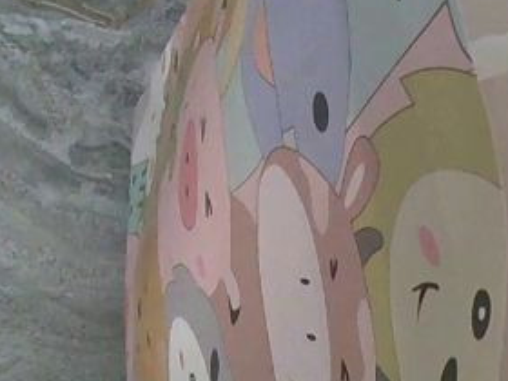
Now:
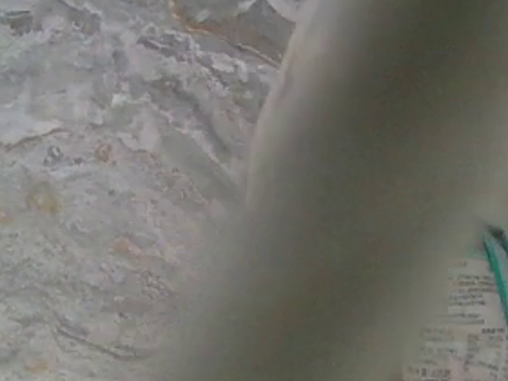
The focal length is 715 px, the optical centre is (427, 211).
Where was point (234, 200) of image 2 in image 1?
[64, 180]
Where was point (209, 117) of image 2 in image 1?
[13, 90]
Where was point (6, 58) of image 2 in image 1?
out of view
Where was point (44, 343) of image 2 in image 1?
out of view
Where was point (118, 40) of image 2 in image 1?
out of view
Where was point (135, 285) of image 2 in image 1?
out of view
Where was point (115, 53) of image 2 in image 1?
out of view
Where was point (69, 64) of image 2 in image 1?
out of view
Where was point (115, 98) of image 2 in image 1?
out of view
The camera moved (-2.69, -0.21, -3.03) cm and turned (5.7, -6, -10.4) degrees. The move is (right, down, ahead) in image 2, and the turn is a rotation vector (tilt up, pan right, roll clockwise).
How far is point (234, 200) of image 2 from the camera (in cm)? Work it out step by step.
Same point in image 1: (64, 180)
Lens distortion: small
With the camera's turn undone = (64, 180) rotated by (-5.7, 6, 10.4) degrees = (159, 195)
Shift in x = 159 - 234 = -75 px
Pixels from centre = 159 - 427 = -268 px
Depth = (focal length * move right - pixels from centre * move ahead) / shift = (715 * (-2.69) - (-268) * (-3.03)) / (-75) = (-1923.35 - 812.04) / (-75) = -2735.39 / (-75) = 36.5 cm
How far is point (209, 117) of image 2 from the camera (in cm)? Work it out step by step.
Same point in image 1: (13, 90)
Lens distortion: too large to triangulate
Depth ≈ 35.7 cm
